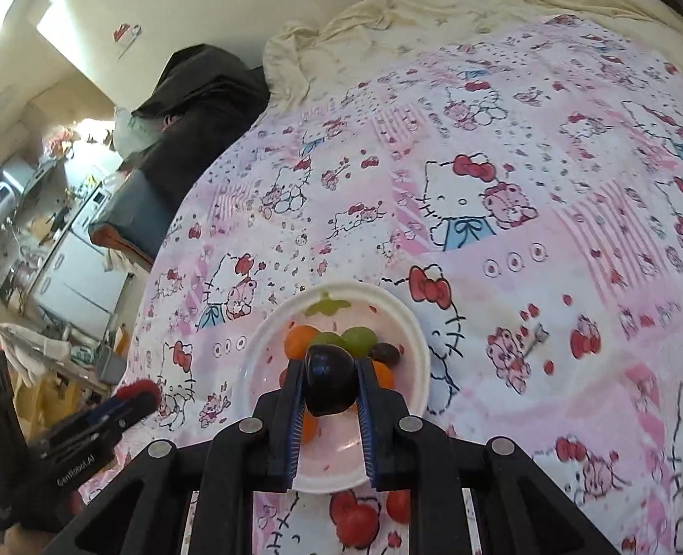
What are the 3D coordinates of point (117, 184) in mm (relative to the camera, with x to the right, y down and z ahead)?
(-744, -321, 779)

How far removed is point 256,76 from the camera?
102.9 cm

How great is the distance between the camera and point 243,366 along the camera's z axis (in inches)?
11.91

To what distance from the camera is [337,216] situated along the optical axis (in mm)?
383

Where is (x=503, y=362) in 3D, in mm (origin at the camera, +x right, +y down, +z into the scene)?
(123, 63, 199)

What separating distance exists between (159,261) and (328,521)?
490mm

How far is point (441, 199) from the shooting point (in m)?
0.305

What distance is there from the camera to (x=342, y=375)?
0.360 ft

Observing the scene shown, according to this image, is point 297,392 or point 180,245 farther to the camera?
point 180,245

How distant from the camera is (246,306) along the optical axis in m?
0.353

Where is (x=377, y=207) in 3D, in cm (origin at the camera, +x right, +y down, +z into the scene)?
(4.3, -8.3, 35.1)

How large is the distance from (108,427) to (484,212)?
0.354 metres

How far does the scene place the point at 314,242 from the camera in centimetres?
37.5

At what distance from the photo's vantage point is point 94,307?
76.27 inches

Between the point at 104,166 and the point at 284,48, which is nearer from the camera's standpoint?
the point at 284,48

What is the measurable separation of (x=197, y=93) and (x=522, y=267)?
116.3 centimetres

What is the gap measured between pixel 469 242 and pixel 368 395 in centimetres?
20.7

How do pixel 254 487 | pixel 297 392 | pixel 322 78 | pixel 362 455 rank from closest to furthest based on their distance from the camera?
pixel 254 487 → pixel 297 392 → pixel 362 455 → pixel 322 78

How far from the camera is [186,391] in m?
0.340

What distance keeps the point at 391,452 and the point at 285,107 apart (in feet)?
3.135

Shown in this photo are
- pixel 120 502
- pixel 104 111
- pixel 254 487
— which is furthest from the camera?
pixel 104 111

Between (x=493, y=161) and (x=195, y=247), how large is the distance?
18.55 inches

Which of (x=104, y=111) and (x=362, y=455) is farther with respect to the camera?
(x=104, y=111)
